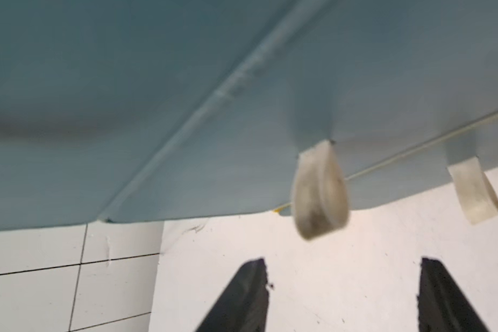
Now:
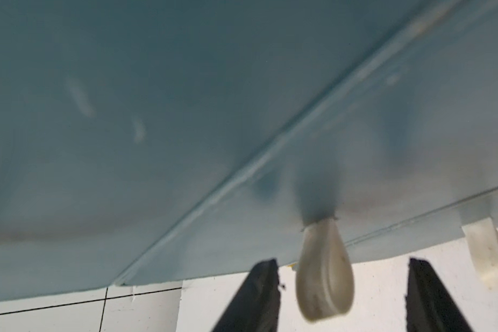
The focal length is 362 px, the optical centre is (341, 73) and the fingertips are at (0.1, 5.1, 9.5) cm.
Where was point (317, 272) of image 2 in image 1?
[313, 189]
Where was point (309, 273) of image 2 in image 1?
[306, 192]
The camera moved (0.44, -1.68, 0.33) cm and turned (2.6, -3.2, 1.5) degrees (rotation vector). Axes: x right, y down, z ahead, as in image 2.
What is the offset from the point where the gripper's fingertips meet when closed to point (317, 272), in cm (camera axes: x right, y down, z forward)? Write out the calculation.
In image 1: (313, 189)
Lens distortion: small
With the camera's turn undone = (313, 189) rotated by (-2.6, 3.2, -1.5) degrees = (336, 208)
Shift in y = 208 - 272 = -64 px
Pixels from centre = 208 - 73 = 135 px
Depth = (focal length · move down - pixels from centre · move ahead) / shift = (362 · (-1.68) - 135 · 0.33) / (-64) = (-608.16 - 44.55) / (-64) = -652.71 / (-64) = 10.2 cm
Right of the camera ≈ -0.7 cm
Down from the camera ≈ 5.2 cm
Offset = (right, down, depth) - fingertips = (-0.7, 5.2, 10.2) - (0.1, 5.1, 9.5) = (-0.8, 0.1, 0.7) cm
Would closing now pinch that exact spot? maybe
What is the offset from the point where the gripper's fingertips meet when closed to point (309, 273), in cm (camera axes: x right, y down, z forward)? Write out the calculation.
In image 1: (306, 192)
Lens distortion: small, but non-square pixels can throw off triangulation
Depth ≈ 9.7 cm
Right of the camera ≈ -0.9 cm
Down from the camera ≈ 5.0 cm
Offset = (right, down, depth) - fingertips = (-0.9, 5.0, 9.7) - (0.1, 5.1, 9.5) = (-1.0, -0.1, 0.2) cm
Would closing now pinch that exact spot? yes
